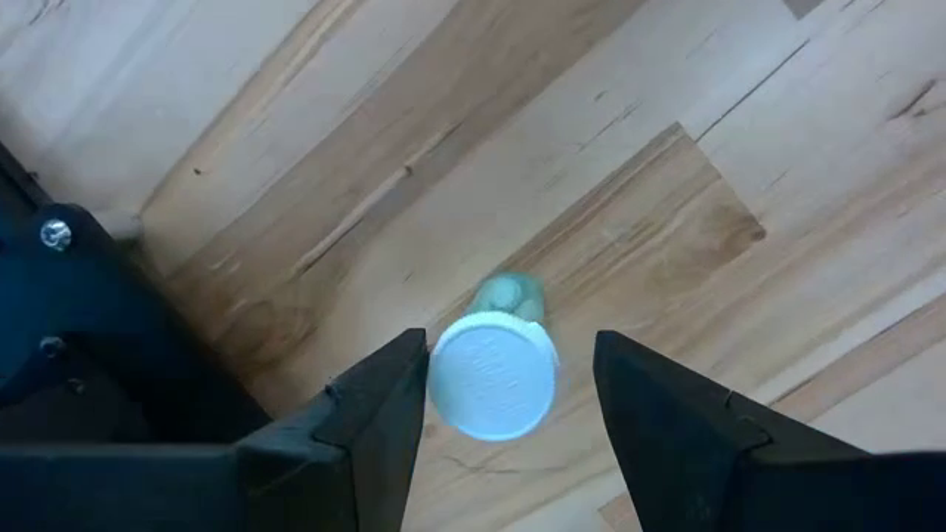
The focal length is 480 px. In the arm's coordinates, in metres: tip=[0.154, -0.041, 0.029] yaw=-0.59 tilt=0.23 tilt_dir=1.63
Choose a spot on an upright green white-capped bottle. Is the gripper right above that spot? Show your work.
Upright green white-capped bottle: at (495, 368)
Going straight down, the gripper lands at: (520, 353)
Offset right in the picture ≈ -0.005 m
Offset up in the picture ≈ 0.002 m
Picture right, in the arm's axes = (cos(yaw), sin(yaw)) = (cos(-0.59), sin(-0.59)) = (0.831, -0.556)
Picture up, in the arm's axes = (-sin(yaw), cos(yaw)) = (0.556, 0.831)
Move = offset right * picture right + offset up * picture up = -0.005 * (0.831, -0.556) + 0.002 * (0.556, 0.831) = (-0.003, 0.004) m
Goal = tip + move = (0.154, -0.041) + (-0.003, 0.004) = (0.151, -0.037) m
Length of the move = sqrt((-0.003)^2 + 0.004^2) = 0.005 m
Lined up (within 0.02 m)? 0.005 < 0.02, so yes
